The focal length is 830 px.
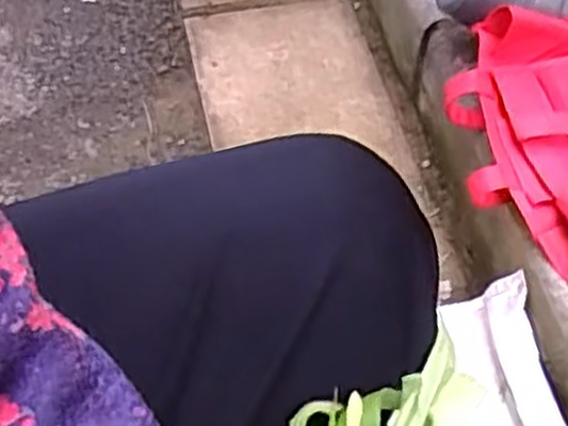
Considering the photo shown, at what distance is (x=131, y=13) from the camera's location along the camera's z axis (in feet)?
3.77

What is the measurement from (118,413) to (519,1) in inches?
27.95

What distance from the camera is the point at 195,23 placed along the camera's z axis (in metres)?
1.12

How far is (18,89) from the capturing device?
3.487 ft

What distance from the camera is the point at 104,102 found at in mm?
1050

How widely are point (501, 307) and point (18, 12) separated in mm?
778

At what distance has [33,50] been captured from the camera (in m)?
1.09

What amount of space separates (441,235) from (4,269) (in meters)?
0.73

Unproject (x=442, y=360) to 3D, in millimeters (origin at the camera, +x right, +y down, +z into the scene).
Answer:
(81, 76, 434)

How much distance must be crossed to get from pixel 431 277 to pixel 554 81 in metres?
0.46

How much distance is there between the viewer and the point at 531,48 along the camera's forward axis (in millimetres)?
828

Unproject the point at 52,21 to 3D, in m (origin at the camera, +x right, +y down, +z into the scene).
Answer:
(-0.325, -0.269, 1.139)

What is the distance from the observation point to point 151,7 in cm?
115.8

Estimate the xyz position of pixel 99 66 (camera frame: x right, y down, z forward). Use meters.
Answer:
(-0.245, -0.195, 1.081)

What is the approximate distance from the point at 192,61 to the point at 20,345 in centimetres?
84.8

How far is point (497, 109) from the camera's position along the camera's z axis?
0.82m

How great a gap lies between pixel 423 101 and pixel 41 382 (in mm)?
779

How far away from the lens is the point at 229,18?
113.6cm
